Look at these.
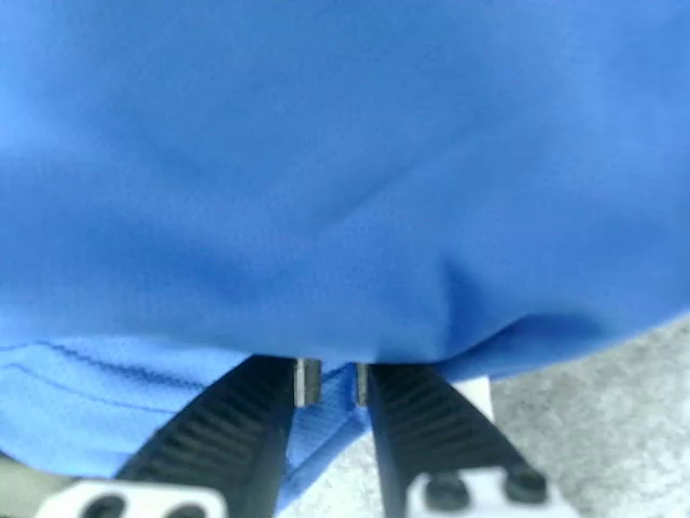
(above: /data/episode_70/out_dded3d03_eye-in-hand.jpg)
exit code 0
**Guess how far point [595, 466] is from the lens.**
5.8in

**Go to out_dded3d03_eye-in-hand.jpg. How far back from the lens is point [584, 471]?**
5.9in

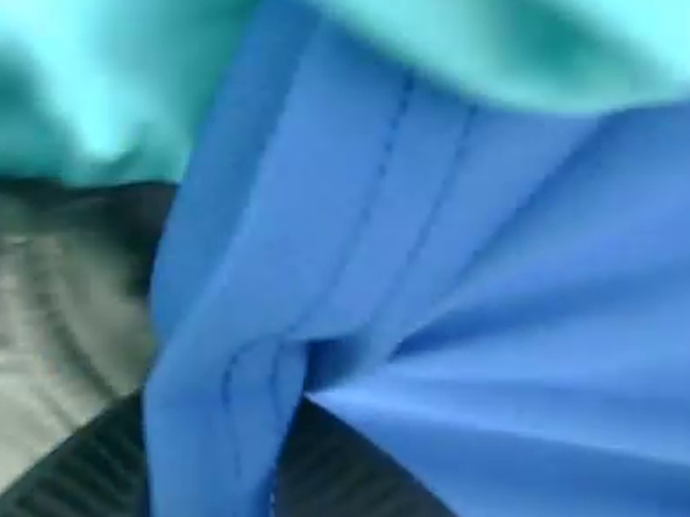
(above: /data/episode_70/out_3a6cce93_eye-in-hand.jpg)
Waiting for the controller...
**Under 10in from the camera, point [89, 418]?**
yes

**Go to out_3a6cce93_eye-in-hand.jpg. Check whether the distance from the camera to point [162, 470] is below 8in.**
yes

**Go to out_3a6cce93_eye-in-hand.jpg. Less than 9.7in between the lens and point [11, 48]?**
yes

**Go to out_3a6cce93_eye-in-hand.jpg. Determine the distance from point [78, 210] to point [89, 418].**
1.3in

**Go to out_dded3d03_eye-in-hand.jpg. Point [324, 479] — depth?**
5.8in

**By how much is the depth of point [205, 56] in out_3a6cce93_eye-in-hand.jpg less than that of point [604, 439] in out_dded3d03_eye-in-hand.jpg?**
1.2in

